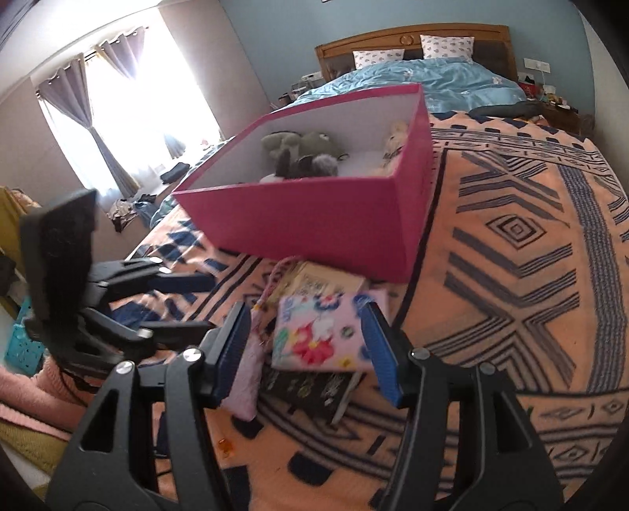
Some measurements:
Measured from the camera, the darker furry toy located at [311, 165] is eleven inches away.
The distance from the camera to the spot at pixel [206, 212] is eleven inches.
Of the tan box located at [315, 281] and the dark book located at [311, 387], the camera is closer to the dark book.
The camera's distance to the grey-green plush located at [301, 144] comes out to fourteen inches.
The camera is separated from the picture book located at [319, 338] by six inches.
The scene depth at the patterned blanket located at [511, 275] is six inches.
